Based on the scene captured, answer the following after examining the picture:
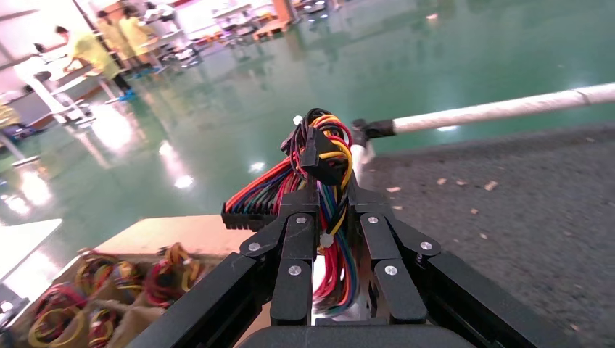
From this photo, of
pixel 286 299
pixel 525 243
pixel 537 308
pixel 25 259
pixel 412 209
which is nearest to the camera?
pixel 286 299

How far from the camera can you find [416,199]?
496mm

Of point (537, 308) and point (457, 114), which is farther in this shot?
point (457, 114)

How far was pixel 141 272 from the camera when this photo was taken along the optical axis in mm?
516

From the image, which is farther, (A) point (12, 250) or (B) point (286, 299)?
(A) point (12, 250)

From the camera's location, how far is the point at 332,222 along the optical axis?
0.136 metres

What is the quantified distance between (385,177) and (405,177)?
0.034 metres

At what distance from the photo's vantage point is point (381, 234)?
0.106 meters

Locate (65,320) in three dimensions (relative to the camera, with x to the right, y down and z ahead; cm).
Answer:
(-37.1, 21.7, 47.5)

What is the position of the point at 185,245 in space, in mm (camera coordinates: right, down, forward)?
(-203, 111, 514)

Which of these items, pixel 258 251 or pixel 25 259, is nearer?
pixel 258 251

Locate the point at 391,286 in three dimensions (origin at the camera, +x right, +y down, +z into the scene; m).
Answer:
(0.022, 0.029, 0.084)

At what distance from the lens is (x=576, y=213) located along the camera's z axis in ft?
1.281

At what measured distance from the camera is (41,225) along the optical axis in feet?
4.538

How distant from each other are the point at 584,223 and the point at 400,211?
220mm

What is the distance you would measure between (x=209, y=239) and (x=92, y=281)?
8.24 inches

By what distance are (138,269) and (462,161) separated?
0.567 metres

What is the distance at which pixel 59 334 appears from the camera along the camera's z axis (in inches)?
18.40

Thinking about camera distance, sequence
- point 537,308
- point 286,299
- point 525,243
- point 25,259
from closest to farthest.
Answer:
point 286,299
point 537,308
point 525,243
point 25,259

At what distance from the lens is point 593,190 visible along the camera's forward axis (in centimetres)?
40.9

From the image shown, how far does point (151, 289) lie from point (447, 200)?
1.512 ft

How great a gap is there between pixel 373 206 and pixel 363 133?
47.0 cm

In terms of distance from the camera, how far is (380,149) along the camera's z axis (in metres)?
0.632
